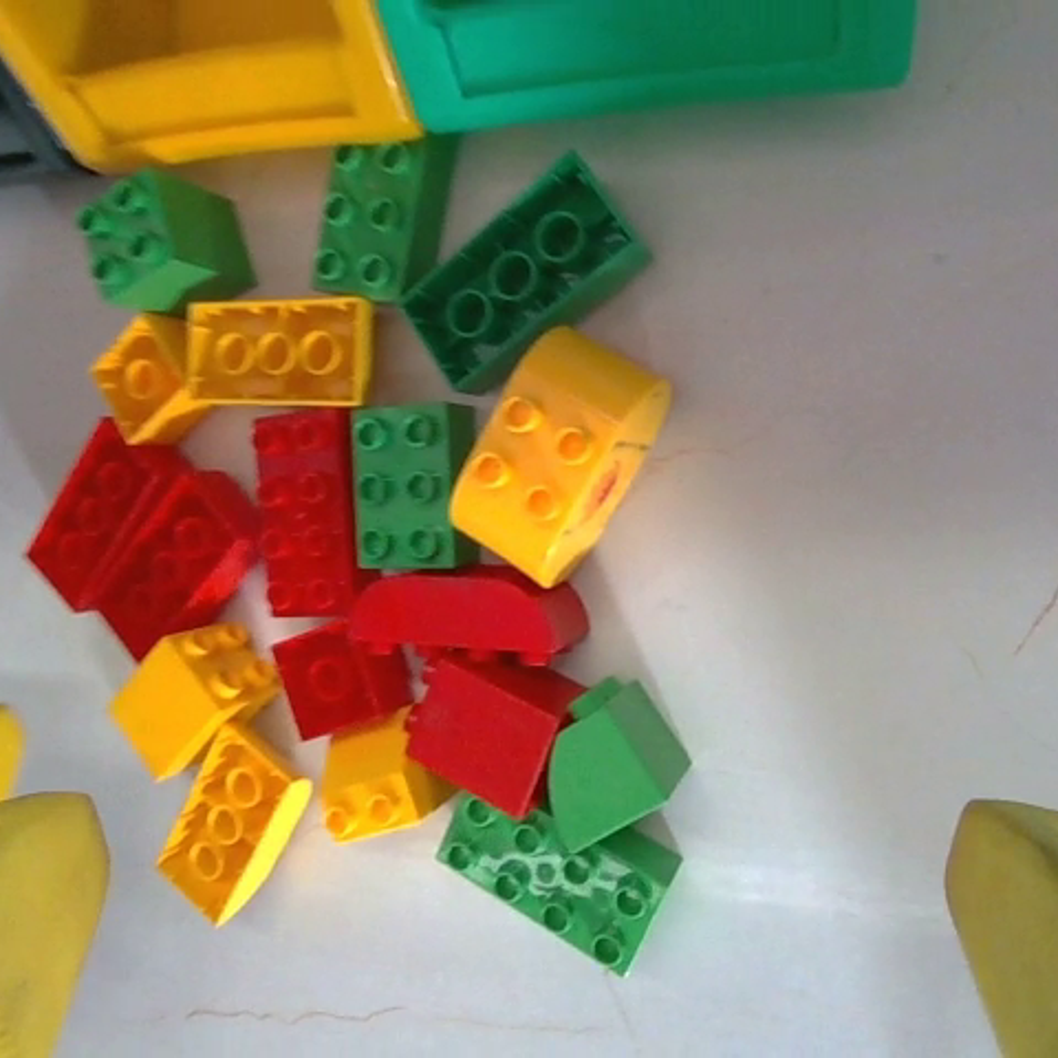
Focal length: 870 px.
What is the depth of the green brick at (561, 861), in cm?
23.4
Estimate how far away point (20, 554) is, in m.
0.34
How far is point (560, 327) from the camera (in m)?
0.22
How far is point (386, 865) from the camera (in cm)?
28.6
